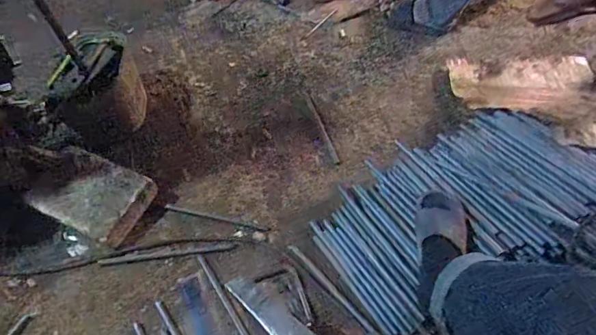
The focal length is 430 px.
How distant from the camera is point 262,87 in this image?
1.47 meters

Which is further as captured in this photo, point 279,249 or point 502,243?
point 279,249

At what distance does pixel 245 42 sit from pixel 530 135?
1.03 meters

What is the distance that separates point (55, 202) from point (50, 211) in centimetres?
2.6

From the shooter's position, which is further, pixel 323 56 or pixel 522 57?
pixel 323 56

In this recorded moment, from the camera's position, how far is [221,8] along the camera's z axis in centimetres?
175.7

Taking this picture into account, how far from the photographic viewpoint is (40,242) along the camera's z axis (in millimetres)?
1148

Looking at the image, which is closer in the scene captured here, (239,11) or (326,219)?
(326,219)

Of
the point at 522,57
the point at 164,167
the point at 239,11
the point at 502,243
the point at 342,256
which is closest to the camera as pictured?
the point at 502,243

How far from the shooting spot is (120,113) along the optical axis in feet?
4.31

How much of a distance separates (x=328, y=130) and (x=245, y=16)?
2.282 ft

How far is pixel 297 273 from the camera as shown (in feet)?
3.35

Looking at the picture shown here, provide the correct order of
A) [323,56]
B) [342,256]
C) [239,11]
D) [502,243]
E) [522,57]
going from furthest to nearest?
[239,11], [323,56], [522,57], [342,256], [502,243]

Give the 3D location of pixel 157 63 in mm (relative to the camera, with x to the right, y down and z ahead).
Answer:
(-522, -385, 1591)

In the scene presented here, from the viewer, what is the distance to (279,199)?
117.2cm

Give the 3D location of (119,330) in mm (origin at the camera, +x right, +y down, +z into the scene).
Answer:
(-409, 374, 983)

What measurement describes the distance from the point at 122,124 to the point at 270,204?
0.55 m

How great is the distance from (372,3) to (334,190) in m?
0.90

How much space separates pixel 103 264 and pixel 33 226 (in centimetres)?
24.2

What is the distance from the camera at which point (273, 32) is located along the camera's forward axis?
1653mm

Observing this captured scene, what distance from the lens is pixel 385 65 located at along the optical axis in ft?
4.87

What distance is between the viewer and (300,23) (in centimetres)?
166.5

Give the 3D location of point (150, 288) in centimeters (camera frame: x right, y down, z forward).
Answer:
(-36.0, 29.5, 104.0)
